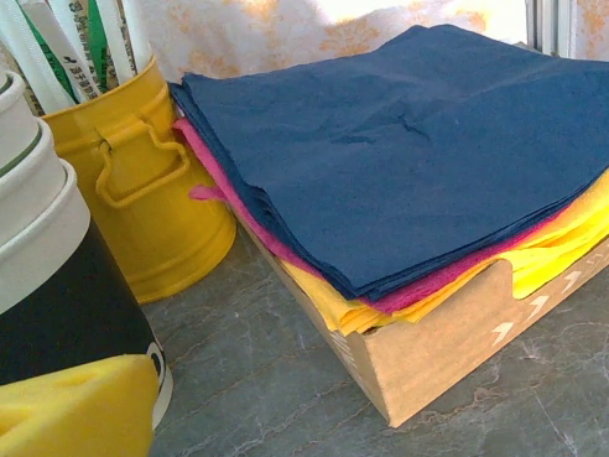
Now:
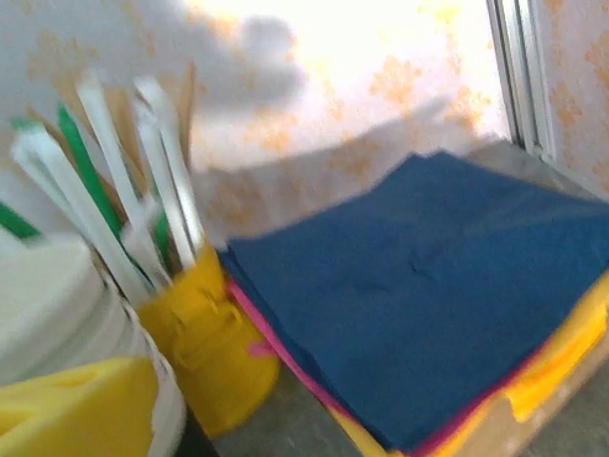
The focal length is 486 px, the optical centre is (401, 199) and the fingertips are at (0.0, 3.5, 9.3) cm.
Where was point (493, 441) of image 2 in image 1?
[483, 315]
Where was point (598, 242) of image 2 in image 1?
out of view
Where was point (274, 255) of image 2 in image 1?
[236, 96]
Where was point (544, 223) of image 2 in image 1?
[572, 75]
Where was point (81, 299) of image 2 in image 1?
out of view
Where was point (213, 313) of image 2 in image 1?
[152, 145]
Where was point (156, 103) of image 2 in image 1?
out of view
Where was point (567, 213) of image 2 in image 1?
[602, 69]
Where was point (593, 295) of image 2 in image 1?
out of view
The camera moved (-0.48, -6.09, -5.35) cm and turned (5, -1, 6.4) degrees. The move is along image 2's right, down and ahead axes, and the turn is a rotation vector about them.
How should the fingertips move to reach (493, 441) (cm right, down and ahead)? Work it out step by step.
Same point in image 1: (483, 315)
Lens distortion: small
Without the rotation = (483, 315) rotated by (-5, 1, -6.4) degrees = (509, 351)
Shift in y = 351 − 441 = -90 px
Pixels from centre = 351 − 199 = 152 px
Depth = (focal length × move down − pixels from centre × move ahead) / shift = (486 × (-6.09) − 152 × (-5.35)) / (-90) = (-2959.74 − (-813.2)) / (-90) = -2146.54 / (-90) = 23.9 cm
Right of the camera = (x − centre x) × depth / focal length = (493 − 401) × 23.9 / 486 = 4.5 cm
Down from the camera = (y − centre y) × depth / focal length = (441 − 199) × 23.9 / 486 = 11.9 cm
From the fingertips = (right, down, depth) − fingertips = (4.5, 11.9, 23.9) − (0.0, 3.5, 9.3) = (4.5, 8.4, 14.6) cm
Would closing now pinch that exact spot? no
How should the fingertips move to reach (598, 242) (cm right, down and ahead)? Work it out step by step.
Same point in image 1: out of view, so can't triangulate
Estimated depth ≈ 26.8 cm
Right of the camera = (x − centre x) × depth / focal length = (598 − 401) × 26.8 / 486 = 10.9 cm
Down from the camera = (y − centre y) × depth / focal length = (242 − 199) × 26.8 / 486 = 2.4 cm
From the fingertips = (right, down, depth) − fingertips = (10.9, 2.4, 26.8) − (0.0, 3.5, 9.3) = (10.9, -1.1, 17.5) cm
Would closing now pinch that exact spot? no
